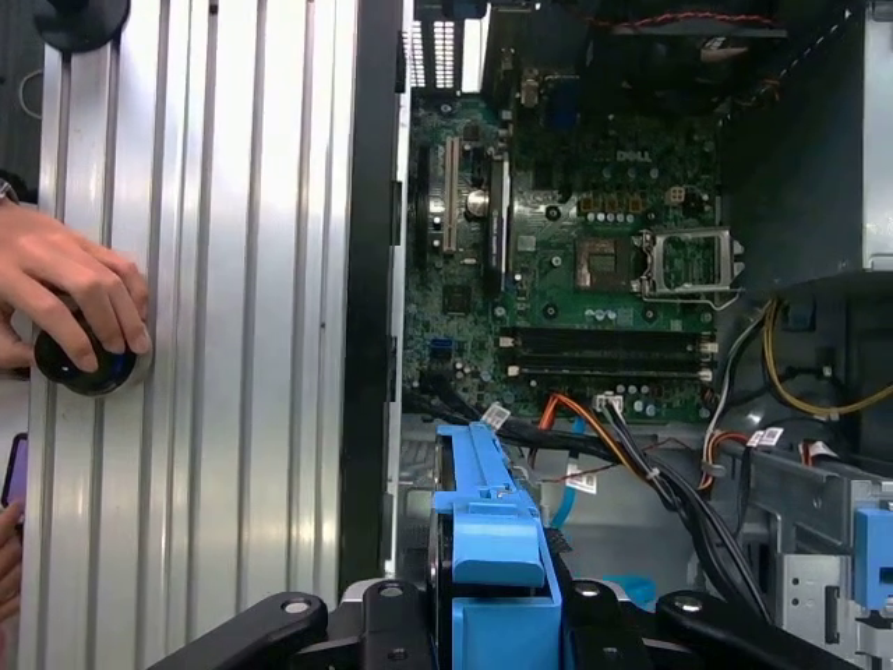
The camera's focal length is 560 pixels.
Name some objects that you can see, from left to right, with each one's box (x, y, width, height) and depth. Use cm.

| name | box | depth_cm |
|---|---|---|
| green motherboard | [403, 98, 317, 325] | 42.0 |
| blue plastic bracket | [433, 423, 128, 247] | 11.2 |
| yellow cable | [763, 300, 130, 117] | 39.0 |
| blue plastic bracket | [853, 508, 40, 102] | 26.3 |

